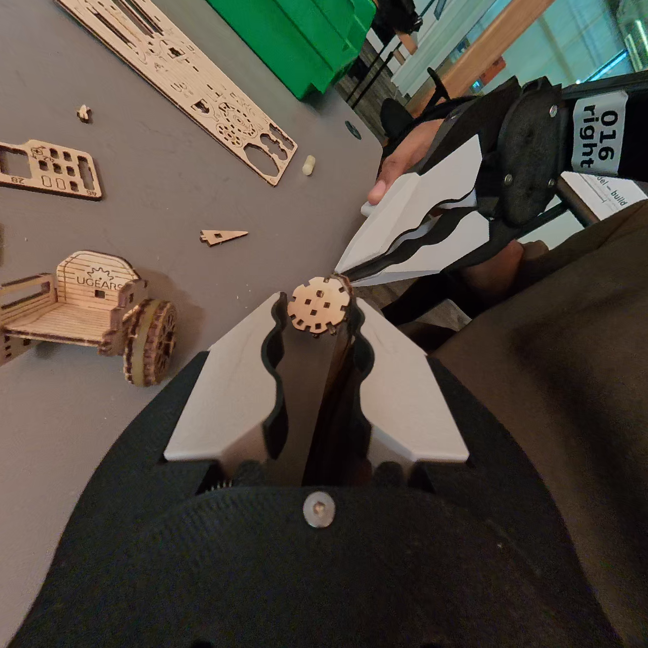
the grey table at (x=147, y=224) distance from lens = 0.147m.
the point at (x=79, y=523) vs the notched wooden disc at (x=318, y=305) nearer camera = The point at (x=79, y=523).
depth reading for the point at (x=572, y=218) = 1.502m.
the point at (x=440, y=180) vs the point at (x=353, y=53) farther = The point at (x=353, y=53).
